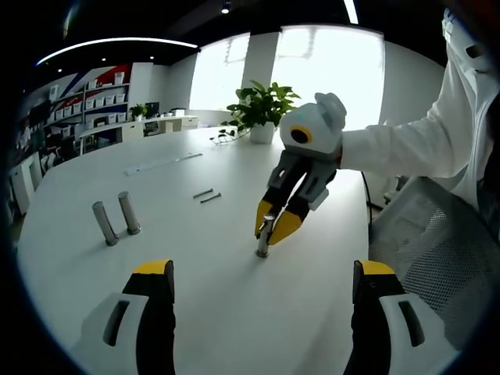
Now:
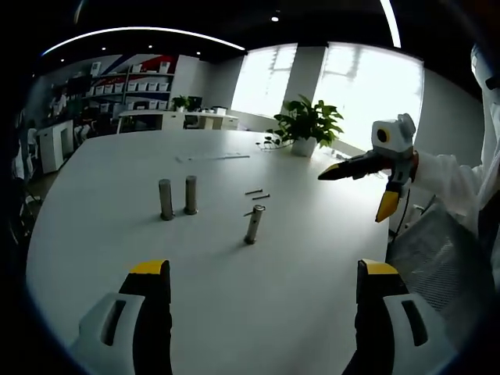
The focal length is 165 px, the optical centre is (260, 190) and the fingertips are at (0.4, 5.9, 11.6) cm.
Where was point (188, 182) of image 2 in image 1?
[121, 199]
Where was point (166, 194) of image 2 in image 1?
[102, 218]
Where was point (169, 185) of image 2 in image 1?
[102, 207]
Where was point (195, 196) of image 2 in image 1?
[132, 213]
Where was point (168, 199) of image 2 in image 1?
[106, 222]
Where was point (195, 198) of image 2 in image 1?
[133, 215]
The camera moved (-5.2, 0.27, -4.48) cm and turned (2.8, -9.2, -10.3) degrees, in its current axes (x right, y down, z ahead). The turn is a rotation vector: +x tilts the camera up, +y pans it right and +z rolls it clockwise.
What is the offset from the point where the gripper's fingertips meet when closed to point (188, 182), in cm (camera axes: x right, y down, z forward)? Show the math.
In image 1: (121, 199)
Lens distortion: too large to triangulate
Estimated depth ≈ 24.3 cm
Right of the camera ≈ -11.4 cm
Down from the camera ≈ -1.3 cm
From the fingertips = (right, down, depth) − fingertips = (-11.4, -1.3, 24.3) − (0.4, 5.9, 11.6) = (-11.8, -7.2, 12.7) cm
Between the fingers? no
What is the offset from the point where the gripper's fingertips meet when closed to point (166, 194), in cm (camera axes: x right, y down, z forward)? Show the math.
In image 1: (102, 218)
Lens distortion: too large to triangulate
Estimated depth ≈ 22.1 cm
Right of the camera ≈ -14.2 cm
Down from the camera ≈ 0.7 cm
From the fingertips = (right, down, depth) − fingertips = (-14.2, 0.7, 22.1) − (0.4, 5.9, 11.6) = (-14.6, -5.2, 10.5) cm
Between the fingers? no
